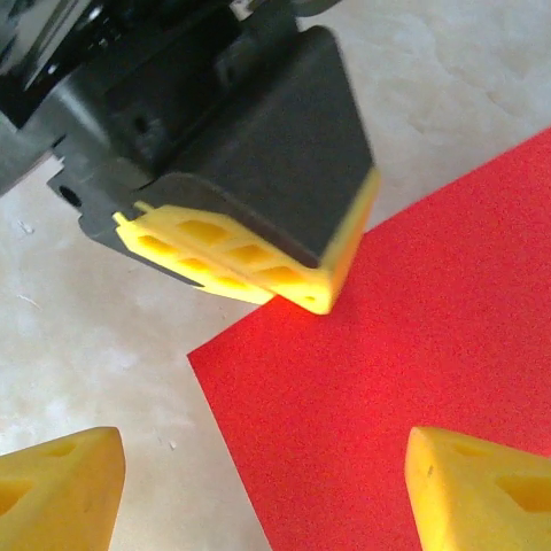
To reach the red paper @ (479, 321), the hand has to go right.
In camera coordinates, the red paper @ (479, 321) has a depth of 14.1 cm.
